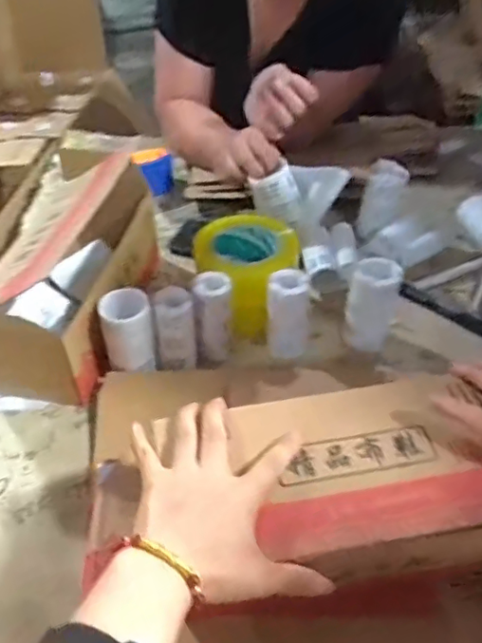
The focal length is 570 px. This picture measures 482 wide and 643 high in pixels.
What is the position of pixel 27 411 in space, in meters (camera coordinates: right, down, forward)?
(-0.246, 0.104, 0.629)

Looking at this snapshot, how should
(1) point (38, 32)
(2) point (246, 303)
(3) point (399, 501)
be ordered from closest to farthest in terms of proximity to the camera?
1. (3) point (399, 501)
2. (2) point (246, 303)
3. (1) point (38, 32)

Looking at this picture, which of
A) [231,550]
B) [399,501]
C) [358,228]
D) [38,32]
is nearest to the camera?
[231,550]

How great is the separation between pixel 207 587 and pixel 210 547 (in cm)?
2.4

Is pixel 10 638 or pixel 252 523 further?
pixel 10 638

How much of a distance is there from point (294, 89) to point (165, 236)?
274 mm

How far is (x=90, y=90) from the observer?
1682 mm

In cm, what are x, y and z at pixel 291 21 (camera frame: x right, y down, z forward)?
(7.9, -48.7, 102.1)

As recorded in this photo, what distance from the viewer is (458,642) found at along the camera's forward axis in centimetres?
43.9

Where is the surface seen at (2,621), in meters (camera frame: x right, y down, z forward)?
(-0.207, 0.260, 0.447)

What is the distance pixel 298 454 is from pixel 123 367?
0.913 ft

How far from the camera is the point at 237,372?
626 millimetres

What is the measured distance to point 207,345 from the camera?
667 millimetres

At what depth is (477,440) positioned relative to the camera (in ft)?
1.400

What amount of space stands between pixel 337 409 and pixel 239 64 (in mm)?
824

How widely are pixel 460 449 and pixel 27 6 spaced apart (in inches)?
70.80

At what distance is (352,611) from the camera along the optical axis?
17.46 inches

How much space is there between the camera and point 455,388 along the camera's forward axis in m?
0.473

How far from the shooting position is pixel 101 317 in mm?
609

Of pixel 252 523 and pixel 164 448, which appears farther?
pixel 164 448

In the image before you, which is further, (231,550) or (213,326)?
(213,326)

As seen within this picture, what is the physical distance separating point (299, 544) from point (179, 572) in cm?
10.0

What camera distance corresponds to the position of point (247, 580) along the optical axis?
34.3cm
